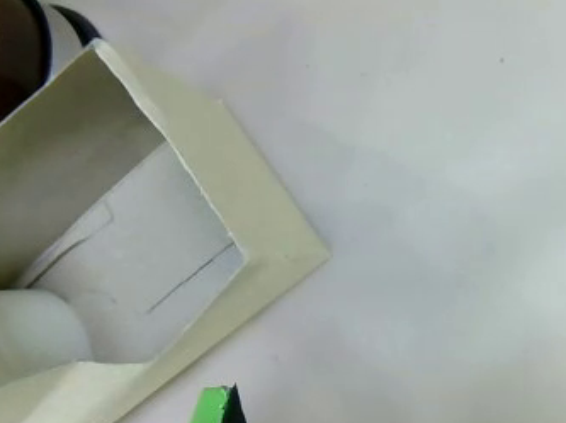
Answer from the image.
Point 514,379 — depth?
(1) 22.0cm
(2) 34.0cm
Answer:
1
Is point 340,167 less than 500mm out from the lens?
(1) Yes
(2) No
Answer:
1
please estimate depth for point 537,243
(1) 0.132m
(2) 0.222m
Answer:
2
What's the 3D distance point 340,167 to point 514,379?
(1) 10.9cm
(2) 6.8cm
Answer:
1
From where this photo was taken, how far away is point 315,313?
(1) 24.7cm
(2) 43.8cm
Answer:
1
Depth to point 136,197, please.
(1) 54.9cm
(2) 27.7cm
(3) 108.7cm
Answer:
2
